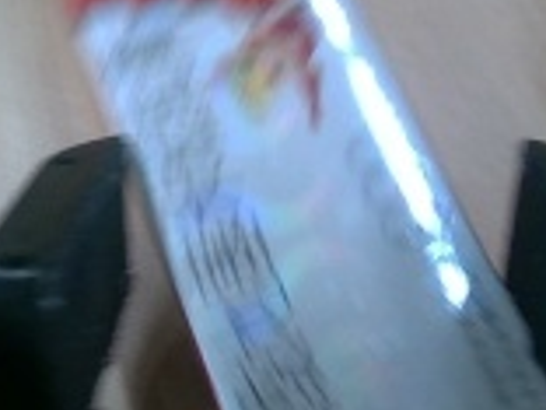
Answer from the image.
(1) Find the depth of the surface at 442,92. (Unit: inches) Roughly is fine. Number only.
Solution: 5
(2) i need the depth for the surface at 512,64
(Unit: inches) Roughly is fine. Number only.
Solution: 5
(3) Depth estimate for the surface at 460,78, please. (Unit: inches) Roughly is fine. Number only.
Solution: 5
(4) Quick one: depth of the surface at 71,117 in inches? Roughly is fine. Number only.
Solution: 5
